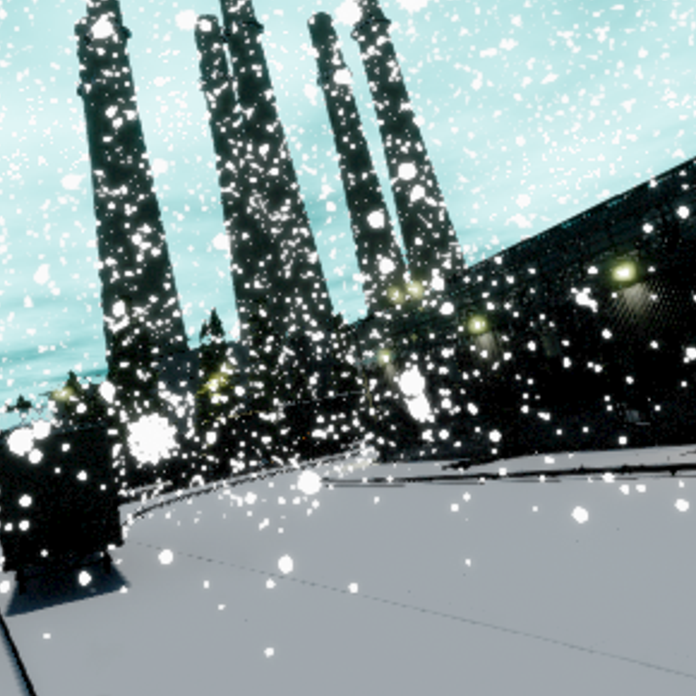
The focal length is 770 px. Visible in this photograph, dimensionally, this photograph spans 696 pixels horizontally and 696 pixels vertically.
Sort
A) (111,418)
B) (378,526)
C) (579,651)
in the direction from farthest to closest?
(111,418) → (378,526) → (579,651)

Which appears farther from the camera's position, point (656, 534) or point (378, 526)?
point (378, 526)

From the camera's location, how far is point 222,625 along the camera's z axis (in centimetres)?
1303

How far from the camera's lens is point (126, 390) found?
79929mm

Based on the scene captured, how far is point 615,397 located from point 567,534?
13.1 metres

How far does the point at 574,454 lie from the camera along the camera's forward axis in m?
30.5

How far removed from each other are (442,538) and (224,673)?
9533mm

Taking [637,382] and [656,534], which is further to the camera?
[637,382]

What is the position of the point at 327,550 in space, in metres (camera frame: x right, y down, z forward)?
(-0.71, 4.73, 20.52)

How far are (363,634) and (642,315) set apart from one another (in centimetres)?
1913

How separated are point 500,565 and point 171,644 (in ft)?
19.8

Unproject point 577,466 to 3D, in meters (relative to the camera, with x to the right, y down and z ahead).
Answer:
(6.69, 3.24, 26.03)

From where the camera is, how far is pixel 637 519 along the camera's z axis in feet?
56.8

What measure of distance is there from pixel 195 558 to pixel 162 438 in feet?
64.2

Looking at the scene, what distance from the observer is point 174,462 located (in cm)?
6990

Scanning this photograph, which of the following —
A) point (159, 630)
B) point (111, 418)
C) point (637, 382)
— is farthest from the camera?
point (111, 418)

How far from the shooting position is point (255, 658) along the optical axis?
10.8m

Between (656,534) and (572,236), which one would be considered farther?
(572,236)

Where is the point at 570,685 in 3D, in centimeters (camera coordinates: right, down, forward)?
(189, 289, 813)

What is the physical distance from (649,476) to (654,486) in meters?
1.56

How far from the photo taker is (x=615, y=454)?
27.8 metres

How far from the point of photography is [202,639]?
12291mm

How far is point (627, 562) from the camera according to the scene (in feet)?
45.3
